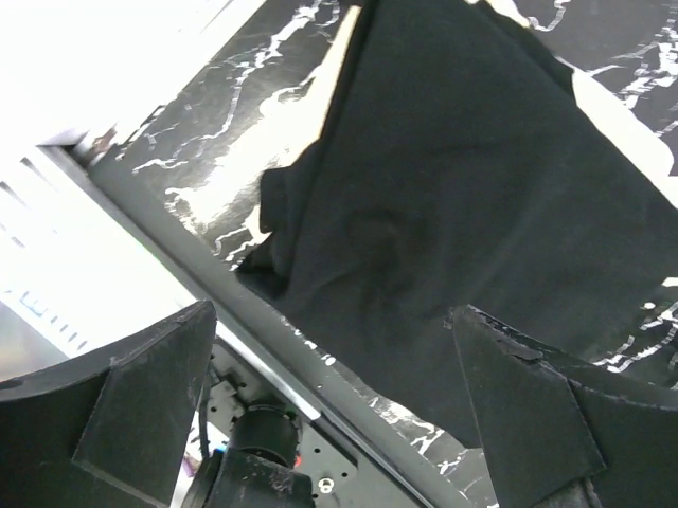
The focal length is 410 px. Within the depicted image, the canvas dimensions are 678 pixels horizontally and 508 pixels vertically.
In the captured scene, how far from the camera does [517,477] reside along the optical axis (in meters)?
0.099

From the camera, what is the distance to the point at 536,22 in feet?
1.013

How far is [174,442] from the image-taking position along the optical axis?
0.113m

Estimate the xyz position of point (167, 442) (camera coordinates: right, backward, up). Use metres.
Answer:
(-0.046, -0.109, -0.049)

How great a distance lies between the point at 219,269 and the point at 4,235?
0.599ft

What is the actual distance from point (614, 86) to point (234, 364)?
0.393m

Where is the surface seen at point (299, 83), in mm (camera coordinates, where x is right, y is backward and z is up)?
(-32, -319, 136)

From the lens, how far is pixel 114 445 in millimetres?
83

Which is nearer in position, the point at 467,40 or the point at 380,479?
the point at 467,40

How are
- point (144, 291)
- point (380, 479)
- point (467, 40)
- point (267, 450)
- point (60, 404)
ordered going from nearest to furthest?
point (60, 404)
point (467, 40)
point (267, 450)
point (144, 291)
point (380, 479)

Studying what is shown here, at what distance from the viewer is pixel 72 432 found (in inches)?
2.76

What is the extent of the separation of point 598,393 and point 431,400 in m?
0.343

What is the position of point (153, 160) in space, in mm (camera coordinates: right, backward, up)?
(-153, -335, 80)

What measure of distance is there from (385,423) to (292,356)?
116mm

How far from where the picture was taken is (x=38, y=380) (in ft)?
0.237

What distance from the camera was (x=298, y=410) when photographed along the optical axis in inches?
15.52

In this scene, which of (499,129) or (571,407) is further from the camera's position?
(499,129)

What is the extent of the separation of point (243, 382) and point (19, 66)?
28.4 centimetres

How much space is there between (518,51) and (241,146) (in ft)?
0.730

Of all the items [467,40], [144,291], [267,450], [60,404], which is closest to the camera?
[60,404]

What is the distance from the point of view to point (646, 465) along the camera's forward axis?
0.193 ft

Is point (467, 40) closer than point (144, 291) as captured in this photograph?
Yes

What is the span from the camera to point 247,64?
31.5 centimetres
